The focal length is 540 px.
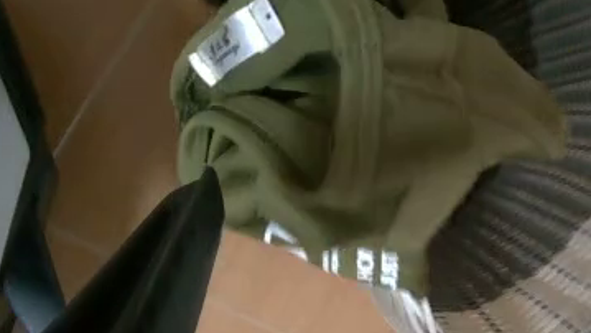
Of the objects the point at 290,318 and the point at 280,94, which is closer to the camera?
the point at 280,94

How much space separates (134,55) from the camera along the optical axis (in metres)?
0.621

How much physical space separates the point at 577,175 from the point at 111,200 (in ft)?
1.608

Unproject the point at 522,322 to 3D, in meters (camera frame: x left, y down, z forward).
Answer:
(-0.173, 0.118, 0.384)

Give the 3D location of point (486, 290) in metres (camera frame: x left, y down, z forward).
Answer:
(-0.159, 0.104, 0.427)

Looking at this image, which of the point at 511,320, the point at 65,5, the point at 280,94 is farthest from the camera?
the point at 65,5

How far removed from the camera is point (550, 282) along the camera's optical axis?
0.397m

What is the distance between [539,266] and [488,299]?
1.99 inches

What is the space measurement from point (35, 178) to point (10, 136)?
3.4cm

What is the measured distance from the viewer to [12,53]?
395 millimetres

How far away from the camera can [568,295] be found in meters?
0.377

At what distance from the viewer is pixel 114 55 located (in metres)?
0.618

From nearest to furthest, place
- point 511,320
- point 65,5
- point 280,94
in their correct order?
point 280,94 < point 511,320 < point 65,5

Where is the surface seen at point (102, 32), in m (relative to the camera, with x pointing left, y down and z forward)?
(0.197, -0.138, 0.613)

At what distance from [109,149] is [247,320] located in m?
0.254

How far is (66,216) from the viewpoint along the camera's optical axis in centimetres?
63.3

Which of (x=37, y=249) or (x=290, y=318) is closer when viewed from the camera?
(x=37, y=249)

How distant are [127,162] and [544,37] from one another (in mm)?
456

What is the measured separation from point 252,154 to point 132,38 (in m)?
0.461

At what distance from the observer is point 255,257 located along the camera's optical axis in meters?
0.649

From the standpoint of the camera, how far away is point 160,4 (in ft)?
2.028

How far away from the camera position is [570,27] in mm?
452

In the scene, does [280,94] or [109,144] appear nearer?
[280,94]
